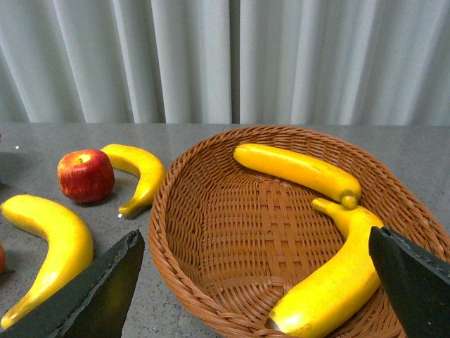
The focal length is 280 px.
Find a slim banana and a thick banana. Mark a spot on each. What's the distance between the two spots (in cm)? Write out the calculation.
Slim banana: pixel (295, 169), depth ≈ 37.1 cm
Thick banana: pixel (337, 282), depth ≈ 21.7 cm
Difference in the image plane ≈ 9.0 cm
Depth difference = 37.1 − 21.7 = 15.4 cm
Total distance = √(difference in the image plane² + depth difference²) = √(9.0² + 15.4²) = 17.8 cm
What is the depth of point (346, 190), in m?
0.319
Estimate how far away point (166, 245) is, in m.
0.222
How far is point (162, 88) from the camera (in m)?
0.627
